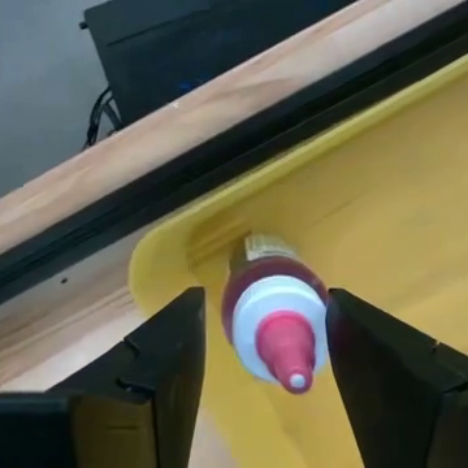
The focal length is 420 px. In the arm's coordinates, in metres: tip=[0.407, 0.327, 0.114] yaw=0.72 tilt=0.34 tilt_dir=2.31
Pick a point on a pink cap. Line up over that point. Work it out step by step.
Pink cap: at (286, 345)
Going straight down, the gripper lands at: (273, 311)
Offset right in the image ≈ 0.002 m
Offset up in the image ≈ -0.005 m
Image right, in the arm's axes = (cos(yaw), sin(yaw)) = (cos(0.72), sin(0.72)) = (0.752, 0.659)
Image up, in the arm's axes = (-sin(yaw), cos(yaw)) = (-0.659, 0.752)
Move = offset right × image right + offset up × image up = 0.002 × (0.752, 0.659) + (-0.005) × (-0.659, 0.752) = (0.005, -0.002) m
Target = tip + move = (0.407, 0.327) + (0.005, -0.002) = (0.412, 0.325) m
Distance to move = √(0.005² + (-0.002)²) = 0.005 m
Lined up already (within 0.02 m)? 0.005 < 0.02, so yes
